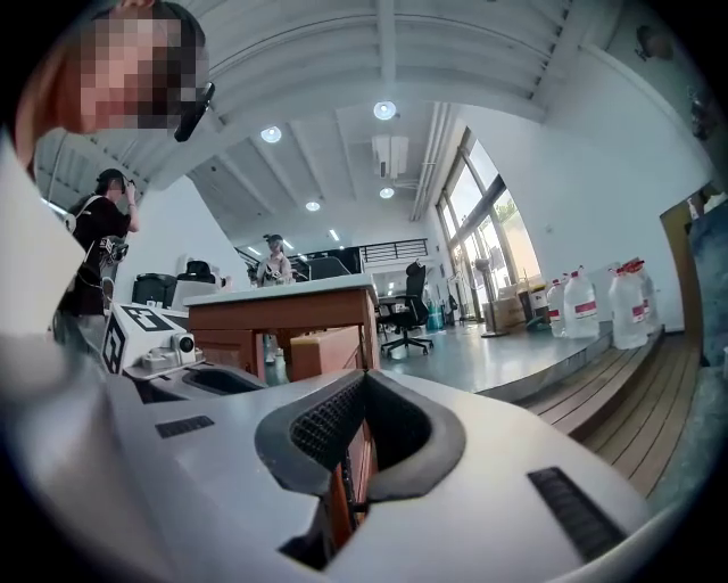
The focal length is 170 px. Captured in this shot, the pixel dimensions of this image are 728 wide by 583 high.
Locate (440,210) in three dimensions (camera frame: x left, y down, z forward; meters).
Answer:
(-2.801, -2.851, 5.834)

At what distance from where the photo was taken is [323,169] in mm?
5427

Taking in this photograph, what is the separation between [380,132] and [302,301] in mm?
5831

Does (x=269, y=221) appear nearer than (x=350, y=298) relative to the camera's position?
No

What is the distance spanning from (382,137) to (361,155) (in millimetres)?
1148

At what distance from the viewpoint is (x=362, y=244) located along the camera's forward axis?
7.14m

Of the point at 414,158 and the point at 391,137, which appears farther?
the point at 414,158

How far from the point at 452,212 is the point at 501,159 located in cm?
285.7

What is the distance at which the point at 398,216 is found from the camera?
278.25 inches

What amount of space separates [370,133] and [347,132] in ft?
2.20

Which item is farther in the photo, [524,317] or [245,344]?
[524,317]

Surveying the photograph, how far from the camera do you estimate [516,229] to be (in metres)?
2.47

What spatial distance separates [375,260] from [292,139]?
523.6 cm

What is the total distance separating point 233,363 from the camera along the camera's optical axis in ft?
1.19

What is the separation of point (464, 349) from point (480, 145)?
4257 mm

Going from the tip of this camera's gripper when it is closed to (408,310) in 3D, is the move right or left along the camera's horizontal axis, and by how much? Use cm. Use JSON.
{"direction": "right", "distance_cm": 50.3}

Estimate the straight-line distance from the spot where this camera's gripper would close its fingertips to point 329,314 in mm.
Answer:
268

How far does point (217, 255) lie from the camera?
11.883ft

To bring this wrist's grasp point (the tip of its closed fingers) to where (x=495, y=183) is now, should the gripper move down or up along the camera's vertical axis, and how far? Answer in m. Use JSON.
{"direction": "up", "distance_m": 2.101}

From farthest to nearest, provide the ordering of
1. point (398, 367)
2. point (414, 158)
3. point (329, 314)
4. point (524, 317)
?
1. point (414, 158)
2. point (524, 317)
3. point (398, 367)
4. point (329, 314)

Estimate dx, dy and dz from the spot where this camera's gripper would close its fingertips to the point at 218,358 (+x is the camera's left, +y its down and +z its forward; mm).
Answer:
(395, 144, 261)

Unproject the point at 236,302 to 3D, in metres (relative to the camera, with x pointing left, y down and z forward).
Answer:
(0.338, 0.042, 0.385)

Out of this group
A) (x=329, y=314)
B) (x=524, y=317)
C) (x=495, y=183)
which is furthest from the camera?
(x=495, y=183)

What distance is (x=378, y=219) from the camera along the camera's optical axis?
280.65 inches

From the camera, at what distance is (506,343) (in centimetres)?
146.1

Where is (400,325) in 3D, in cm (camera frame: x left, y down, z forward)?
(-40.7, 44.8, 194.1)

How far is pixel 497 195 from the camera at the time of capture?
8.977 ft
